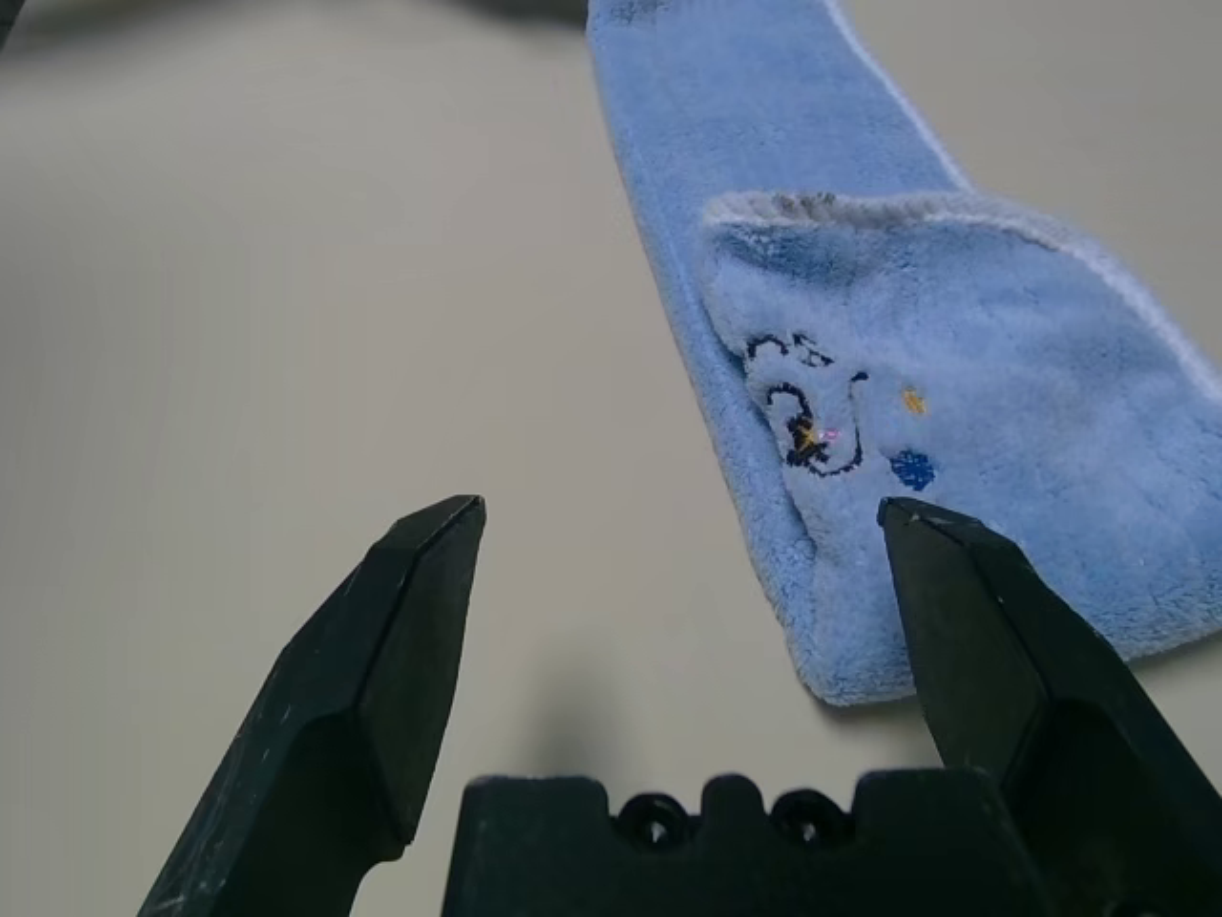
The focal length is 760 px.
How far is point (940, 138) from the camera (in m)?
0.28
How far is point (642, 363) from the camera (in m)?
0.21
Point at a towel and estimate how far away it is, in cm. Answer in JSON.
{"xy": [892, 333], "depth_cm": 20.1}
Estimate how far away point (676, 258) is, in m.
0.23
